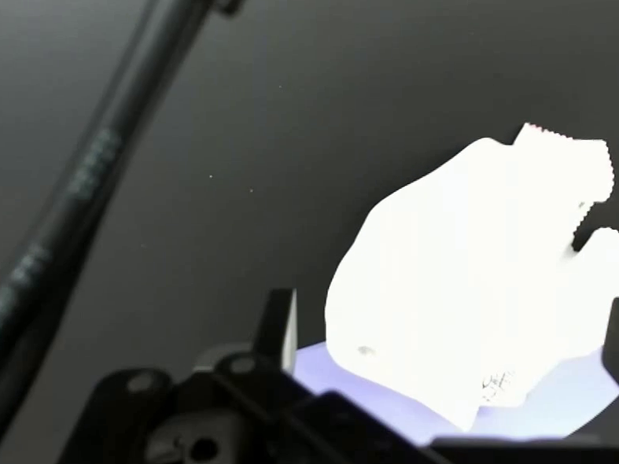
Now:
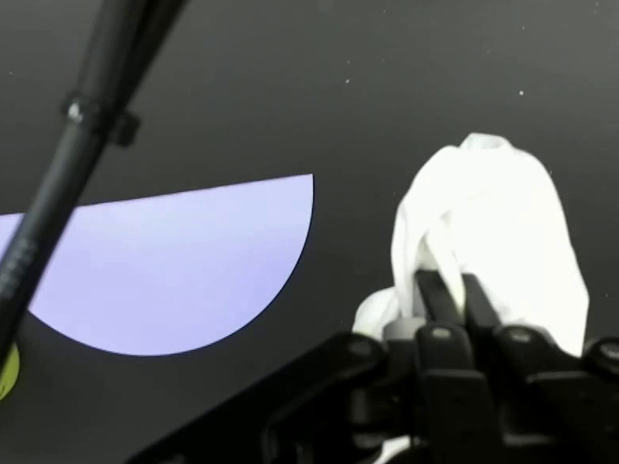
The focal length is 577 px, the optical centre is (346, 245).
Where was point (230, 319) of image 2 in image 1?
[577, 411]
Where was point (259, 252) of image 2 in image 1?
hidden
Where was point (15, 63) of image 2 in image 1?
[257, 175]
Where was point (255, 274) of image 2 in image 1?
hidden
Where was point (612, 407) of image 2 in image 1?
on the gripper
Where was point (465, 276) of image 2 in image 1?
moved
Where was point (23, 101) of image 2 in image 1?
[277, 219]
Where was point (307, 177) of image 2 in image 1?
out of view
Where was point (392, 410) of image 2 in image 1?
on the gripper
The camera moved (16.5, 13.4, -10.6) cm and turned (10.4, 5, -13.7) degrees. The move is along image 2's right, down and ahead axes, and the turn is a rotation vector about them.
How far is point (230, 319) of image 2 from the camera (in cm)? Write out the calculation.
Same point in image 1: (577, 411)
Lens distortion: small
With the camera's turn undone = (577, 411) rotated by (-10.4, -5, 13.7) degrees = (476, 573)
Disparity in y = 573 − 319 = 254 px
Pixels from centre = 573 − 245 = 328 px
Depth = (focal length × move down − pixels from centre × move ahead) ÷ disparity = (577 × 13.4 − 328 × (-10.6)) ÷ 254 = (7731.8 − (-3476.8)) ÷ 254 = 11208.6 ÷ 254 = 44.1 cm
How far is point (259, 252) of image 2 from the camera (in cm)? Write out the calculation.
Same point in image 1: hidden, so can't triangulate
Depth ≈ 43.2 cm
